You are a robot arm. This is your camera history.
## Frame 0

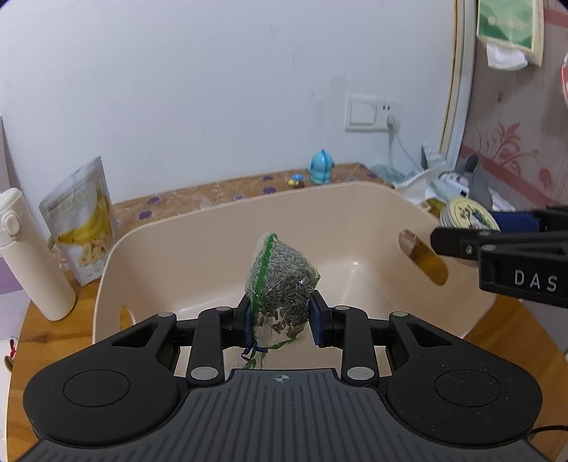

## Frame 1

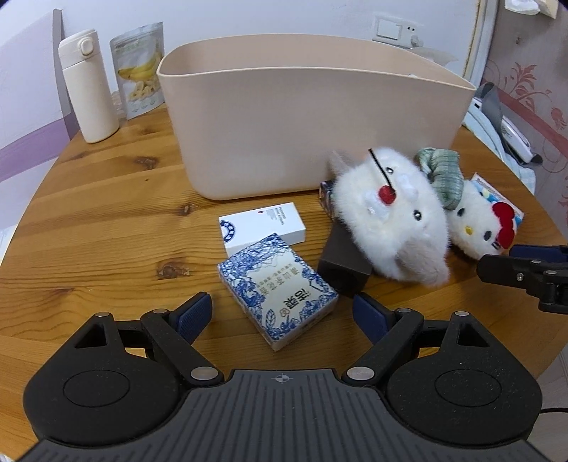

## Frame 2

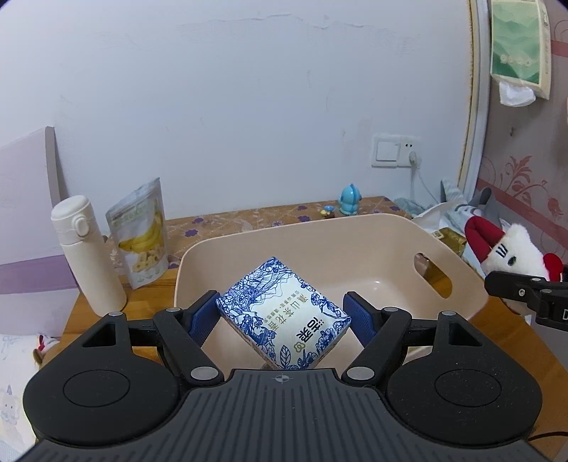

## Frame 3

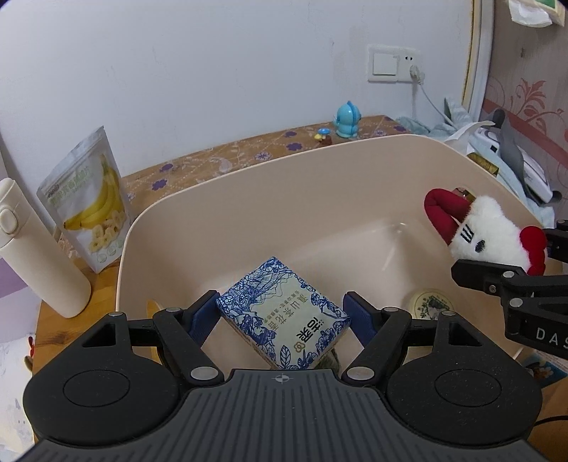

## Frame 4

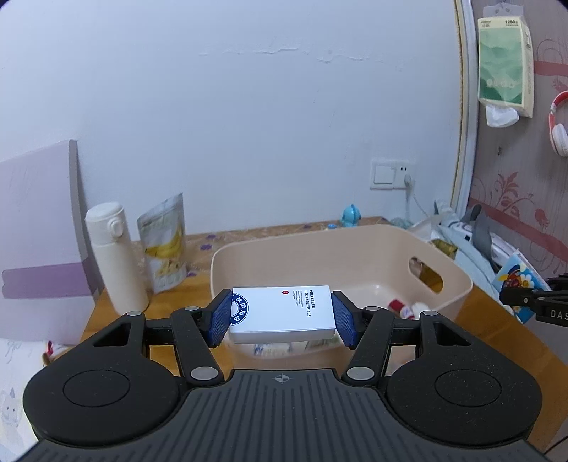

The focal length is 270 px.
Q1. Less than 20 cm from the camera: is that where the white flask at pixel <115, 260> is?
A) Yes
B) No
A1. B)

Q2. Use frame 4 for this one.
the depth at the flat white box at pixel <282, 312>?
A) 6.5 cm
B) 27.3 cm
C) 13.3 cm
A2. C)

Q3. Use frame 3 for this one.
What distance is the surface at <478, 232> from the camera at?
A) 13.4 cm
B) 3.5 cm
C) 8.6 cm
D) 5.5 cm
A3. A)

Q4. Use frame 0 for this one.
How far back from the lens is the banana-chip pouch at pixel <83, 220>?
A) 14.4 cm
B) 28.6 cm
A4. B)

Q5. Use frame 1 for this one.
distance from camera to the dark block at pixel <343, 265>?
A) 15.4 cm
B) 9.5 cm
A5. A)

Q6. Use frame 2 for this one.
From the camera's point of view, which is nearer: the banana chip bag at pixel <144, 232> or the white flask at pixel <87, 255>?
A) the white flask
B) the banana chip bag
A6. A)

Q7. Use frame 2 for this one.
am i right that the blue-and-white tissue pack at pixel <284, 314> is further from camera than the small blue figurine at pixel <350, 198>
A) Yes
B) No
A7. B)

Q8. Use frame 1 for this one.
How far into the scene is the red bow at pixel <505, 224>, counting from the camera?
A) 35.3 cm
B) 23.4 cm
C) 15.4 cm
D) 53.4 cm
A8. C)

